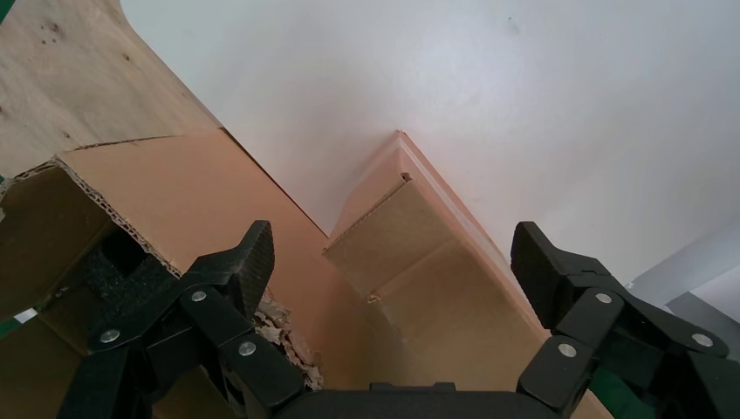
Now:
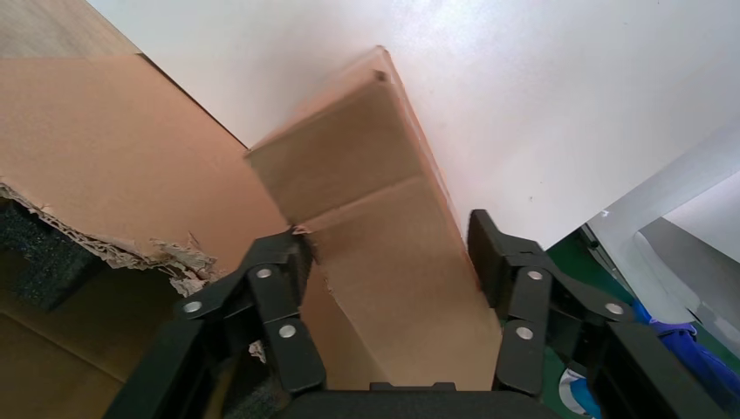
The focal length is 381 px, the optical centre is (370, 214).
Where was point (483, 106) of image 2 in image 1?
[515, 184]
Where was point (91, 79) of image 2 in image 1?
[192, 153]
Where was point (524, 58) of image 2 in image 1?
[552, 145]
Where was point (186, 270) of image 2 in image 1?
[266, 318]
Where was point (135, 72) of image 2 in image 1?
[221, 145]
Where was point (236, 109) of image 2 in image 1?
[297, 177]
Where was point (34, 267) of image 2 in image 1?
[106, 305]
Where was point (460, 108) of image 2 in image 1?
[493, 185]
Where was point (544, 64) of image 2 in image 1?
[570, 151]
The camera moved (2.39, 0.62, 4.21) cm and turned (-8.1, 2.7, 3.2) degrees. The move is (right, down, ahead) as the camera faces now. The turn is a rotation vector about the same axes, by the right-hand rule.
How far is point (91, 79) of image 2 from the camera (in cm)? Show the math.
Match in image 1: (192, 153)
Lens distortion: small
Corrected for the turn = (192, 153) rotated by (8.1, -2.7, -3.2) degrees = (159, 105)
Parallax in x = 159 − 91 = 68 px
Pixels from centre = 159 − 370 = -211 px
Depth = (focal length × move right − pixels from centre × move ahead) / parallax = (381 × 2.39 − (-211) × 4.21) / 68 = (910.59 − (-888.31)) / 68 = 1798.9 / 68 = 26.5 cm
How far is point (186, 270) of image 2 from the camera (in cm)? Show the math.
Match in image 1: (266, 318)
Lens distortion: small
Corrected for the turn = (266, 318) rotated by (8.1, -2.7, -3.2) degrees = (254, 269)
Parallax in x = 254 − 186 = 68 px
Pixels from centre = 254 − 370 = -116 px
Depth = (focal length × move right − pixels from centre × move ahead) / parallax = (381 × 2.39 − (-116) × 4.21) / 68 = (910.59 − (-488.36)) / 68 = 1398.95 / 68 = 20.6 cm
